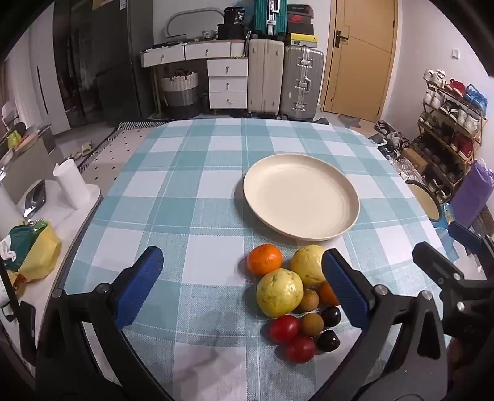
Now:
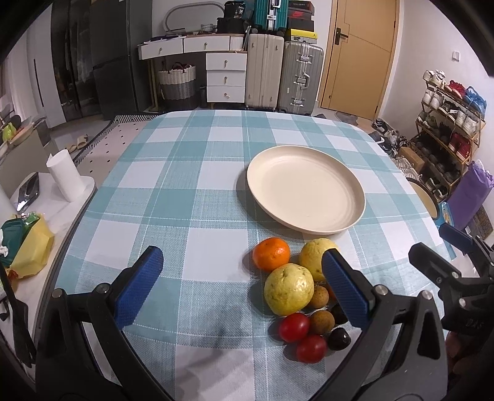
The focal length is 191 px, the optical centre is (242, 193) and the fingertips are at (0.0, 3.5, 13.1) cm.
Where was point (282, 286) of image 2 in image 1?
[271, 289]
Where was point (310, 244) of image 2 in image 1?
[300, 250]
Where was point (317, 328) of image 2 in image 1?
[307, 330]
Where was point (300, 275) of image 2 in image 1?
[289, 280]
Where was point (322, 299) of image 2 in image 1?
[312, 302]
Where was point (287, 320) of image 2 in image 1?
[278, 321]
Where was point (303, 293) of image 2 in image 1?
[291, 297]
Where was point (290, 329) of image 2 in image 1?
[280, 330]
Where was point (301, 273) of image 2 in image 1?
[290, 277]
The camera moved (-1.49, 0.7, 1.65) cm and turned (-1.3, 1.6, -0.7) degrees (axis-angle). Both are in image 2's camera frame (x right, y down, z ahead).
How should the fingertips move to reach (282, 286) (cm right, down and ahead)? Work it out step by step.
Match in image 1: (271, 289)
Lens distortion: too large to triangulate
Depth: about 17.6 cm
Right of the camera: about 4.1 cm
Down from the camera: about 9.5 cm
Offset = (right, down, depth) - fingertips = (4.1, 9.5, 17.6) - (0.0, 3.5, 13.1) = (4.1, 6.0, 4.5) cm
Is that point where the fingertips would close? no
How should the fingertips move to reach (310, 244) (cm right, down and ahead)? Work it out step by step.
Match in image 1: (300, 250)
Lens distortion: small
Corrected for the turn = (300, 250) rotated by (1.3, -1.6, 0.7) degrees = (293, 246)
Shift in x = 293 - 310 = -17 px
Pixels from centre = 293 - 242 = 51 px
Depth = (focal length * move right - pixels from centre * move ahead) / shift = (191 * (-1.49) - 51 * 1.65) / (-17) = (-284.59 - 84.15) / (-17) = -368.74 / (-17) = 21.7 cm
Right of the camera: about 8.3 cm
Down from the camera: about 6.2 cm
Offset = (right, down, depth) - fingertips = (8.3, 6.2, 21.7) - (0.0, 3.5, 13.1) = (8.3, 2.7, 8.6) cm
Is that point where the fingertips would close? no
